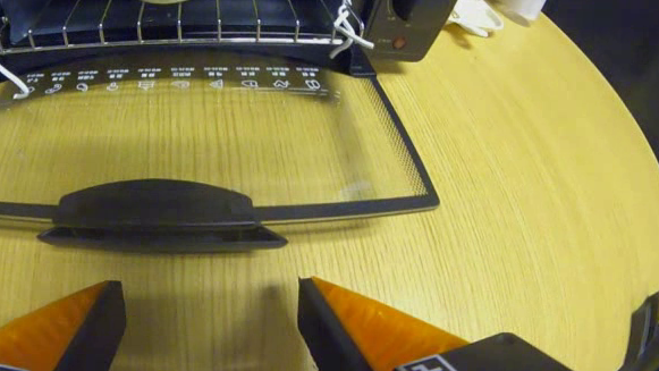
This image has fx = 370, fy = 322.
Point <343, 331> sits 0.114 meters from the camera.
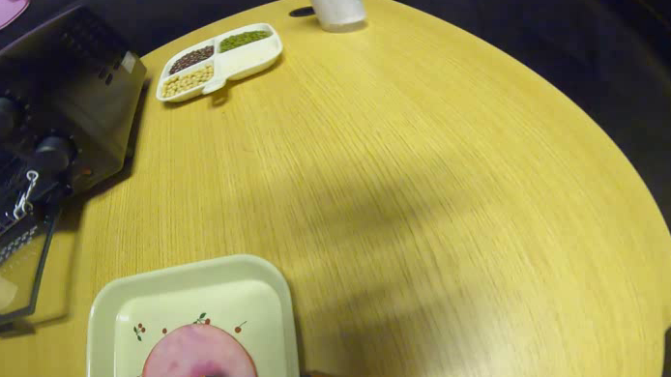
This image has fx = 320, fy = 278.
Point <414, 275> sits 0.167 meters from the camera.
